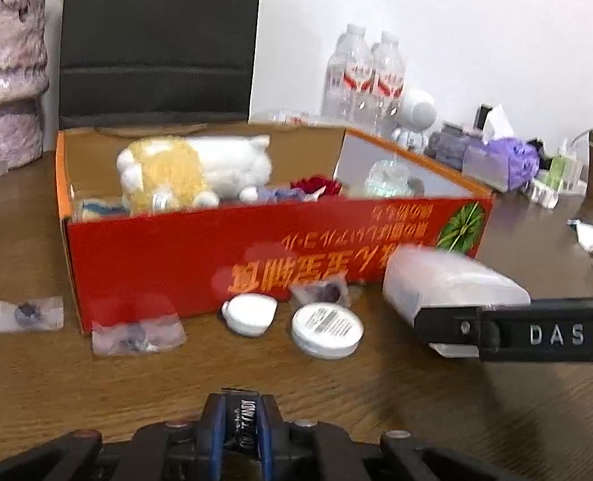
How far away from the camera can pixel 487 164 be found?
2.225 feet

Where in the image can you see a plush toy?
(188, 173)

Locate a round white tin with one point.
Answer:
(328, 329)

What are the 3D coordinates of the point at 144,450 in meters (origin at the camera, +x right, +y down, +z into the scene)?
(-0.032, 0.044, 0.078)

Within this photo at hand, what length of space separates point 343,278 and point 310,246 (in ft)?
0.123

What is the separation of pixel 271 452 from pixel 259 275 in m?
0.163

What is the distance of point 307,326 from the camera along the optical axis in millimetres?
237

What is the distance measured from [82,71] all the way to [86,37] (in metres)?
0.045

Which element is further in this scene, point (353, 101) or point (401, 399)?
point (353, 101)

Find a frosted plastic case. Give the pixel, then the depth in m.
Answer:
(444, 278), 0.220 m

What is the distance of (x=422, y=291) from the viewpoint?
0.225 metres

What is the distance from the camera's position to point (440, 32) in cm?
75.7

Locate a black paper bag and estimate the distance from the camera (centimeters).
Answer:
(160, 29), 47.7 centimeters

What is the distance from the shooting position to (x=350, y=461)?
79 mm

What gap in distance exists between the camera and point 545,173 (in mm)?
862

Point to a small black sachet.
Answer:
(242, 423)

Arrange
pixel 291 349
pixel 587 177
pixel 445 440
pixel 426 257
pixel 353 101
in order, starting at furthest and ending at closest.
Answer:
pixel 587 177 > pixel 353 101 > pixel 426 257 > pixel 291 349 > pixel 445 440

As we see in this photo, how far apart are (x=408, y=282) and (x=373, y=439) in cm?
9.6

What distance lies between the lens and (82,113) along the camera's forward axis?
47.3cm

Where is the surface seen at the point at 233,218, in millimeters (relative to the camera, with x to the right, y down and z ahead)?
(-33, -12, 225)

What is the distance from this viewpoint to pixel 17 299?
230 mm

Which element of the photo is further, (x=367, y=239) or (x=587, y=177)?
(x=587, y=177)

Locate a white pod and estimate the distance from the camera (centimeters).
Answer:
(248, 312), 23.5 centimeters
